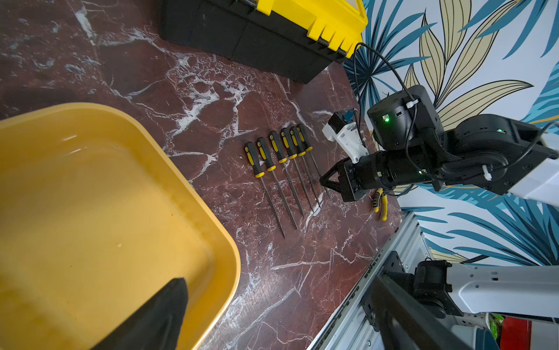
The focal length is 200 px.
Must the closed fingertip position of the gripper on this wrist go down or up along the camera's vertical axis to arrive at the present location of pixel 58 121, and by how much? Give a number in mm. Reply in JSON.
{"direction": "up", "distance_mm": 96}

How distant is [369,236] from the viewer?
51.0 centimetres

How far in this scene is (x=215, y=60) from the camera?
0.369m

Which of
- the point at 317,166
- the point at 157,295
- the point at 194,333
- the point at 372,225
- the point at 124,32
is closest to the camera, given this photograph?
the point at 157,295

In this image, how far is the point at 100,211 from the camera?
0.220 meters

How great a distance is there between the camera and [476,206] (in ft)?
1.844

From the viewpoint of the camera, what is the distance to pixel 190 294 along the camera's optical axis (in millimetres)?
249

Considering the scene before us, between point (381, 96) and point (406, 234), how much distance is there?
1.406 feet

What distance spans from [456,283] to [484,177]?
0.789 ft

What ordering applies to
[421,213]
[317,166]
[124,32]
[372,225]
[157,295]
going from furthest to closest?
1. [421,213]
2. [372,225]
3. [317,166]
4. [124,32]
5. [157,295]

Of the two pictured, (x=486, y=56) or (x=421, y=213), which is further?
(x=421, y=213)

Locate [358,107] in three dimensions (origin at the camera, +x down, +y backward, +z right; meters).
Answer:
(-0.210, -0.656, 0.267)

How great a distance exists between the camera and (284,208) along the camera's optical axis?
0.377 metres

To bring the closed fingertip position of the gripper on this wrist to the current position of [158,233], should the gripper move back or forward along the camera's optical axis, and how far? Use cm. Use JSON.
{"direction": "forward", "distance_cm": 15.1}

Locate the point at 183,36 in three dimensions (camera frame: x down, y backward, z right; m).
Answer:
(-0.209, -0.318, -0.156)

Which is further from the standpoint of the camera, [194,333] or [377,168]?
[377,168]

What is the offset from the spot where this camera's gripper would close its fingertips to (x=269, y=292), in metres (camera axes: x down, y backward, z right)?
(0.127, -0.221, -0.015)

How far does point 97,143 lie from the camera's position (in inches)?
9.07

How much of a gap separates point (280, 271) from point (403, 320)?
0.288 meters

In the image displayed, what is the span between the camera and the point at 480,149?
222 millimetres

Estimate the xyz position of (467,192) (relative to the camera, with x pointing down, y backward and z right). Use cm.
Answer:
(4.8, -56.5, 54.6)

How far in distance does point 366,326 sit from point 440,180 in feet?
1.112

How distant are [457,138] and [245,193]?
308mm

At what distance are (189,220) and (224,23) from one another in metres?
0.285

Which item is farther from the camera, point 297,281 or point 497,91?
point 497,91

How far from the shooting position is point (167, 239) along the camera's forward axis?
251 mm

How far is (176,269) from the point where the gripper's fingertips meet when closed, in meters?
0.210
